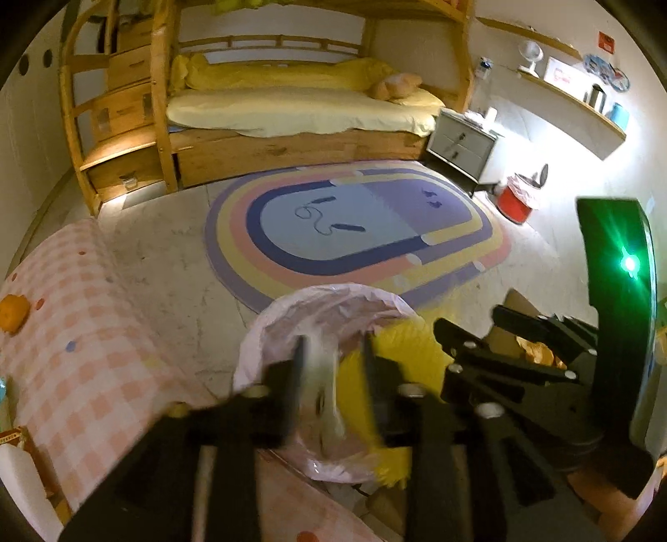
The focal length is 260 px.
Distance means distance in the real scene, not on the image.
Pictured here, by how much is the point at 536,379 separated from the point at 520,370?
0.01 metres

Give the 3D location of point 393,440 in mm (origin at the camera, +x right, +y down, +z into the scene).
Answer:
(19, 49, 67)

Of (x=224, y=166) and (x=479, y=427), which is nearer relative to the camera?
(x=479, y=427)

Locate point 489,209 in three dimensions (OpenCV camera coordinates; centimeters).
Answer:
(95.2, -43.6, 131.0)

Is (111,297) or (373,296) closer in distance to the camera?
(111,297)

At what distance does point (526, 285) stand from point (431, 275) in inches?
21.28

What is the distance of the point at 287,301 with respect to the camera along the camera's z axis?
361 millimetres

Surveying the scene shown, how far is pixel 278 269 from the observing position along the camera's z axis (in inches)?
29.88

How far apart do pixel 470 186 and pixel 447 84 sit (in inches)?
37.64

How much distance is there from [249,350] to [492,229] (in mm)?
1326

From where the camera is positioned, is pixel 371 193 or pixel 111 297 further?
pixel 371 193

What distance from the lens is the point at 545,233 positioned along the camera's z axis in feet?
4.08

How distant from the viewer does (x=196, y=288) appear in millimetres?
671

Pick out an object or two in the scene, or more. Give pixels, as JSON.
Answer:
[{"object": "blurred pale wrapper", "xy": [323, 392]}]

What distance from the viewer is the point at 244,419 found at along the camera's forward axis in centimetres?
6.5

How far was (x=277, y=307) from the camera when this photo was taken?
1.157 ft

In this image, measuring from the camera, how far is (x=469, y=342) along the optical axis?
13.3 centimetres

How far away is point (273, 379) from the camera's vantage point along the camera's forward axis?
0.09 metres
